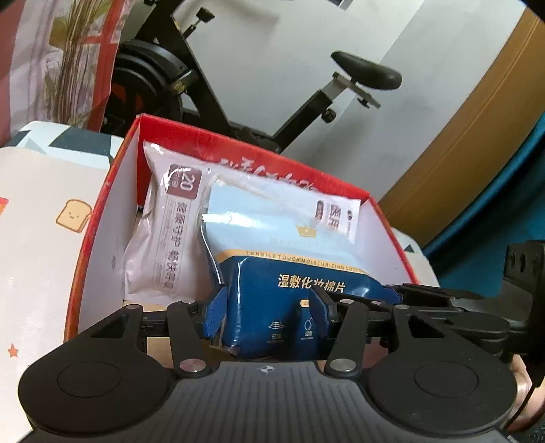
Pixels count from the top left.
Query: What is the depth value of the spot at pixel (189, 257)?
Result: ~219 millimeters
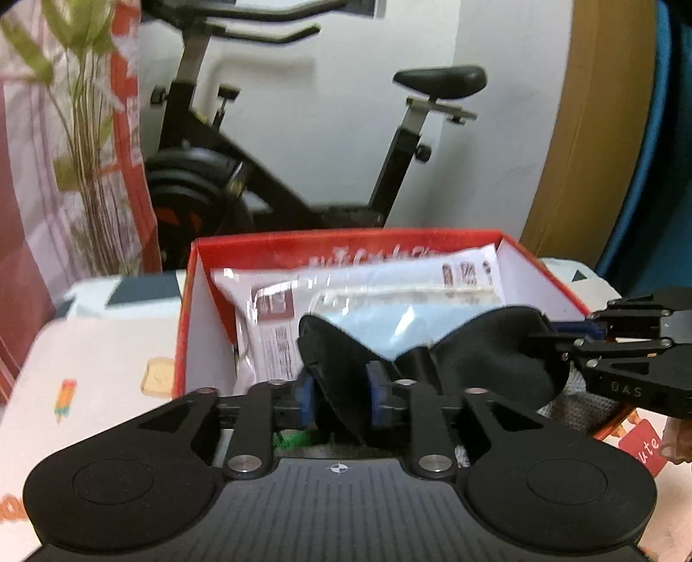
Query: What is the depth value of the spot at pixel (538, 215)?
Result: ~642 millimeters
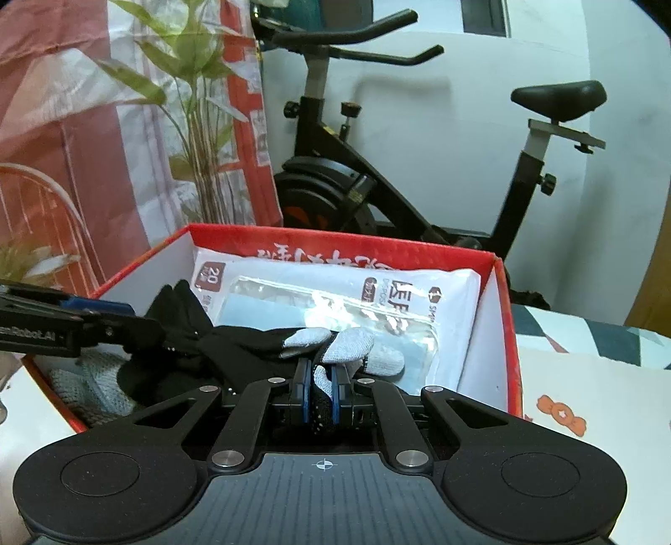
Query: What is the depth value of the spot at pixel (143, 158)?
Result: ~465 millimeters
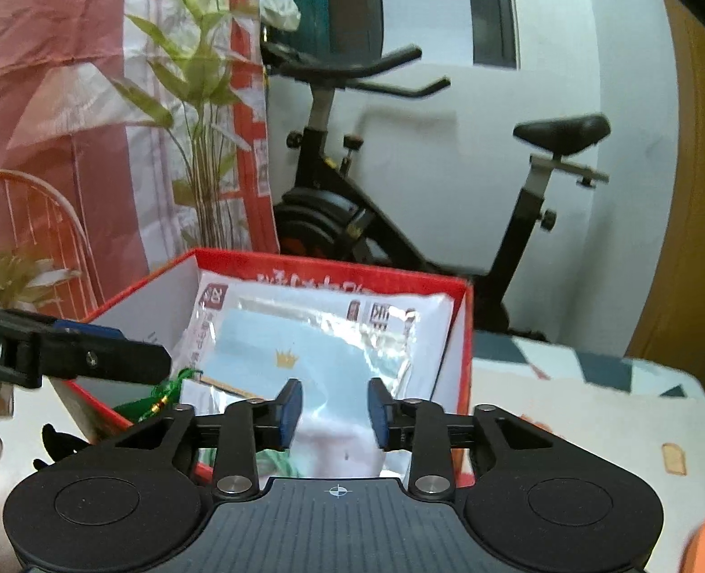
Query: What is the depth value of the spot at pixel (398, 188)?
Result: ~1102 millimeters
